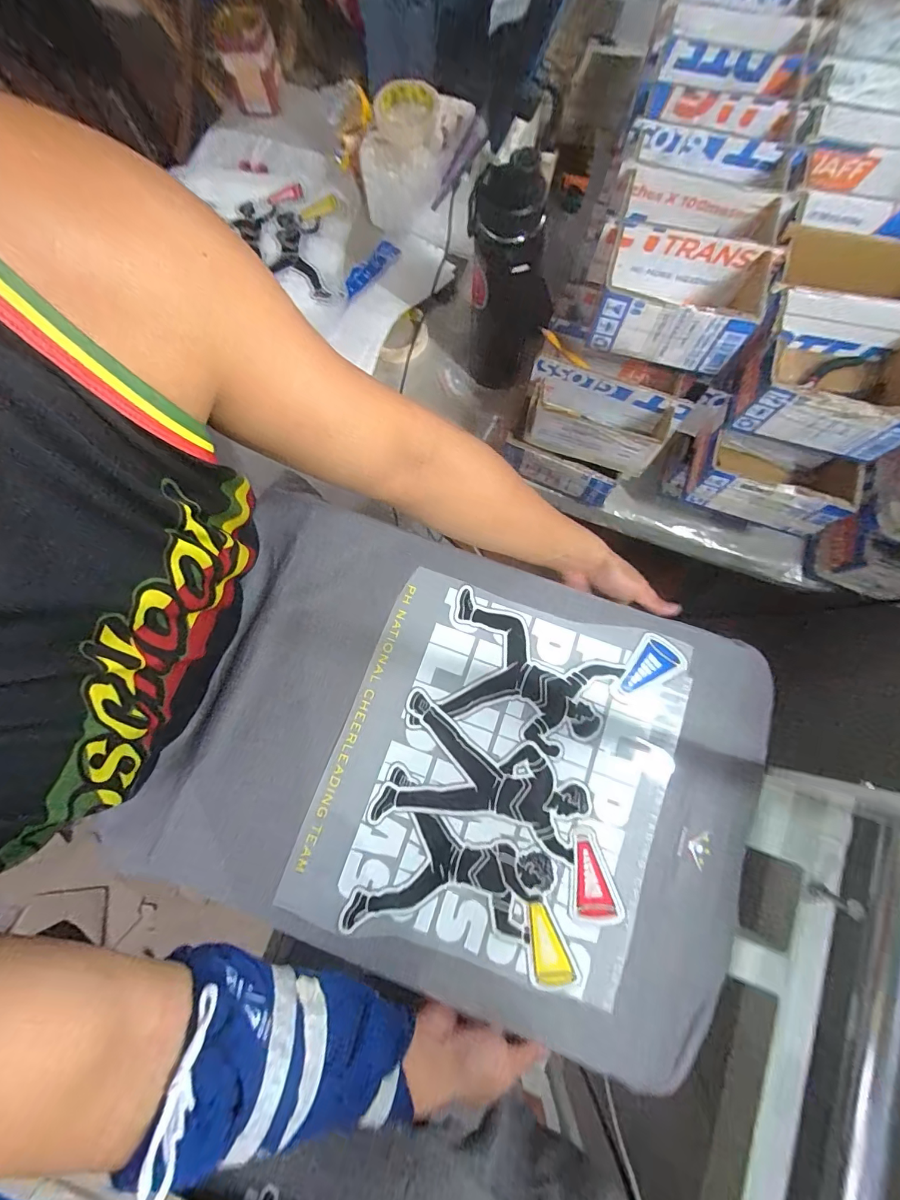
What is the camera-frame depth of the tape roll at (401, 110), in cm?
64.8
